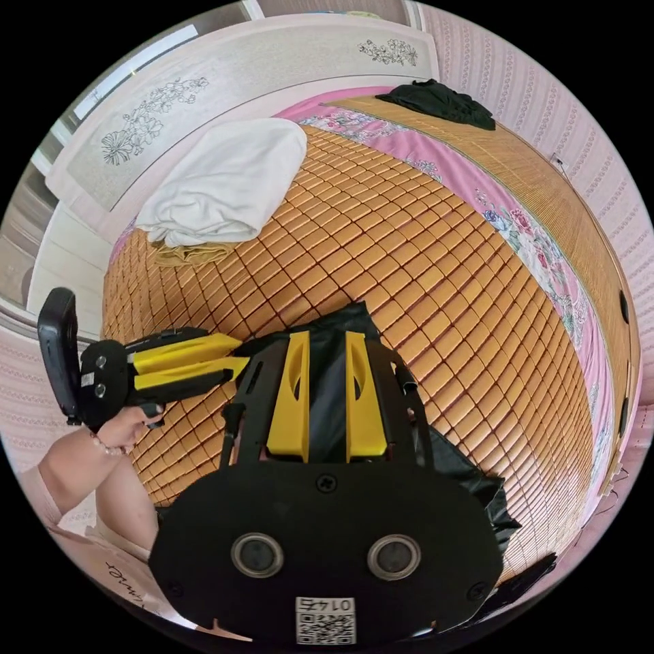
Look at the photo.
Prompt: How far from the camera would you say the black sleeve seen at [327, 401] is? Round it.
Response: Around 19 cm.

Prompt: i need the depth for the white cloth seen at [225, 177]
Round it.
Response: Around 18 cm.

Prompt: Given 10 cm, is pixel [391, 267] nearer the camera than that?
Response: Nope.

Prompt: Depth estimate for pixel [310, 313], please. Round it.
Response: Around 21 cm.

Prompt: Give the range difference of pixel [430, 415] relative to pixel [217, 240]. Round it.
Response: Around -5 cm.

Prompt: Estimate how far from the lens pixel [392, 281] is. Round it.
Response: Around 20 cm.

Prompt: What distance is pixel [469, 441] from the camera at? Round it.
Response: Around 16 cm.

